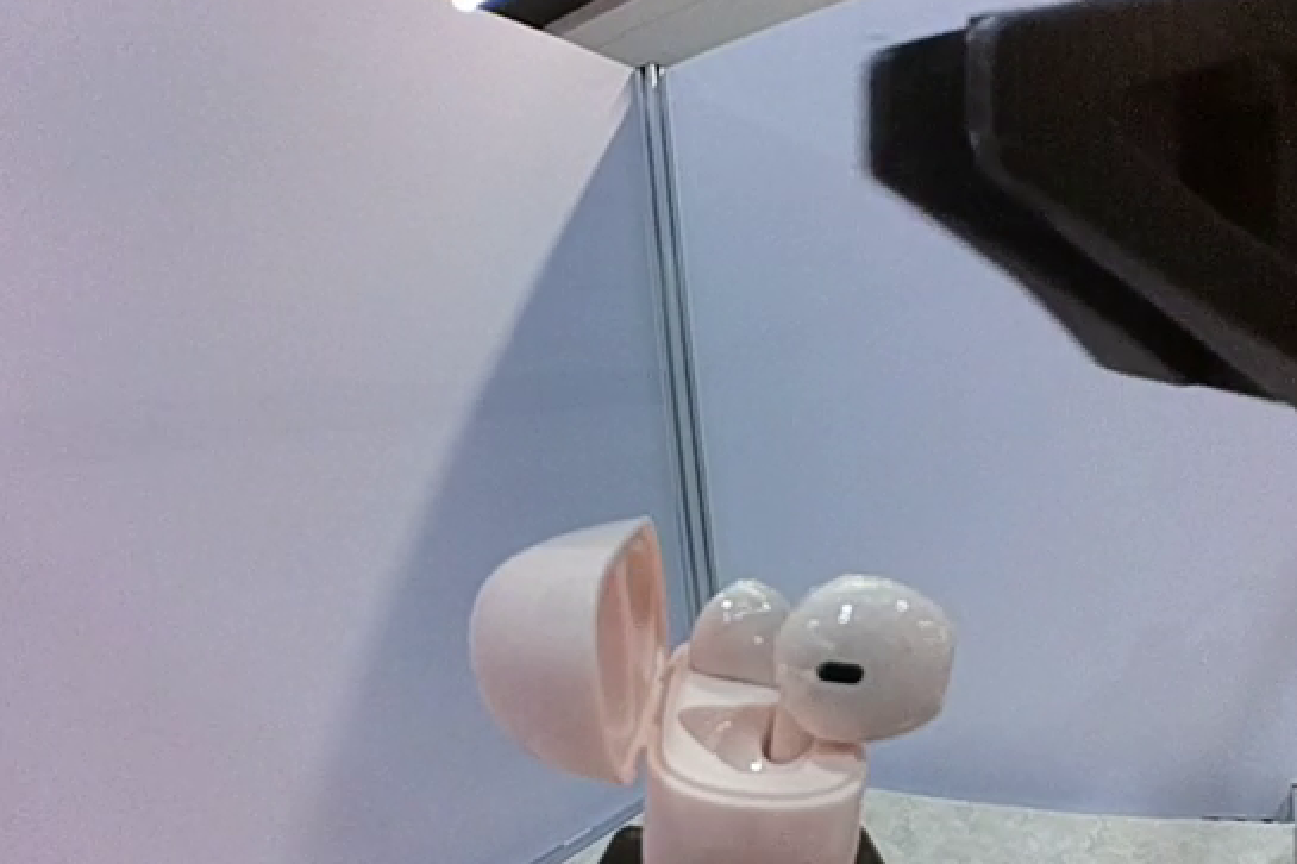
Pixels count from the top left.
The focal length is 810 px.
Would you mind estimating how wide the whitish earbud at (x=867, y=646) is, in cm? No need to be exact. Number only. 2
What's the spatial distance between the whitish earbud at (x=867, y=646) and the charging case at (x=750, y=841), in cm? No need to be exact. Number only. 2
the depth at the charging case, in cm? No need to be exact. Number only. 7
